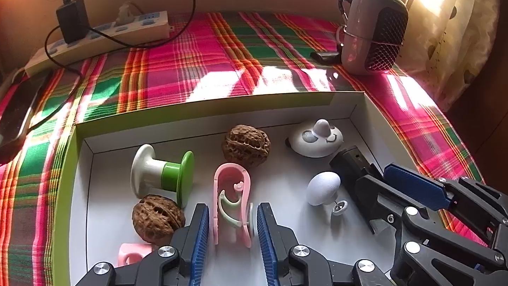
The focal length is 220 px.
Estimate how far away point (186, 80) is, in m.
0.206
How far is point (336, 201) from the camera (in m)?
0.141
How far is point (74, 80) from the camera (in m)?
0.214
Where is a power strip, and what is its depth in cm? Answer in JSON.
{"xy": [148, 27], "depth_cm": 25.0}
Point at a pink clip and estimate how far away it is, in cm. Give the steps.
Location: (231, 176)
Opposite edges: (213, 205), (248, 204)
Size in the image = √((248 − 213)² + (205 − 204)²) = 35 px
Real size ≈ 2.0 cm
Depth = focal length × real size ÷ size in the image = 220 × 2.0 ÷ 35 = 12.6 cm
